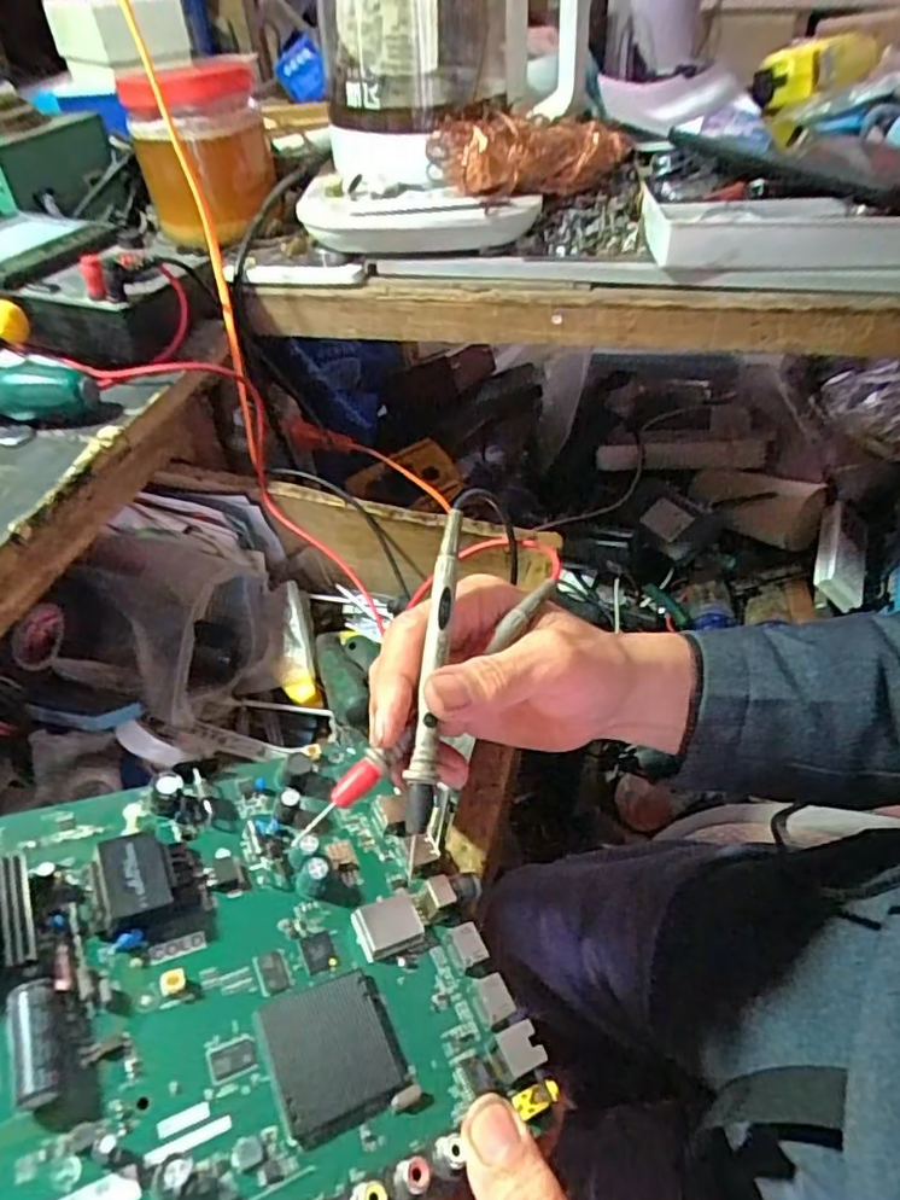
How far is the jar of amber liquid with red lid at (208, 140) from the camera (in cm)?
52.0
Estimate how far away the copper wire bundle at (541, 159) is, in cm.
49.7
